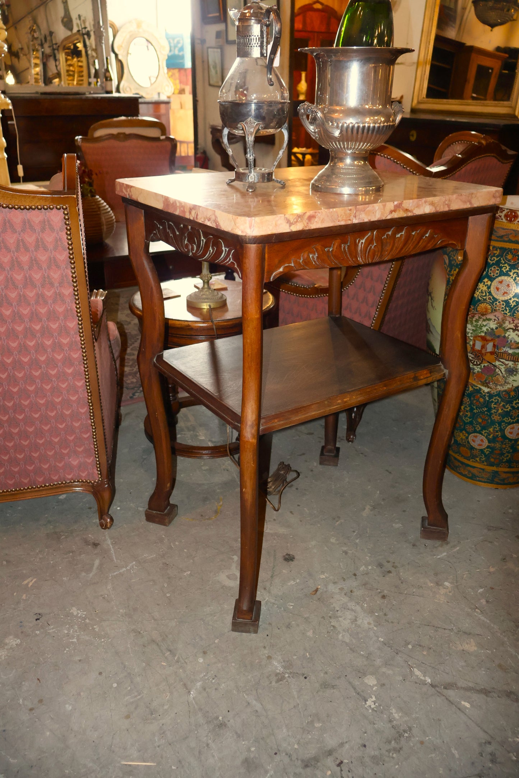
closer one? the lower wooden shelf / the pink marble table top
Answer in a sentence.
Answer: Of the lower wooden shelf and the pink marble table top, the camera is closer to the pink marble table top.
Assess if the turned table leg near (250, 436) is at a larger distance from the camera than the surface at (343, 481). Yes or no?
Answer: No
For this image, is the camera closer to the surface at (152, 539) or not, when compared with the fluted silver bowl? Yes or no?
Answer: No
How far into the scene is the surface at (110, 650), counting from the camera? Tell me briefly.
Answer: The surface at (110, 650) sits 1.50m from the camera.
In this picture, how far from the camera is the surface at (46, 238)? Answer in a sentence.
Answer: The range from the camera to the surface at (46, 238) is 1.50m.
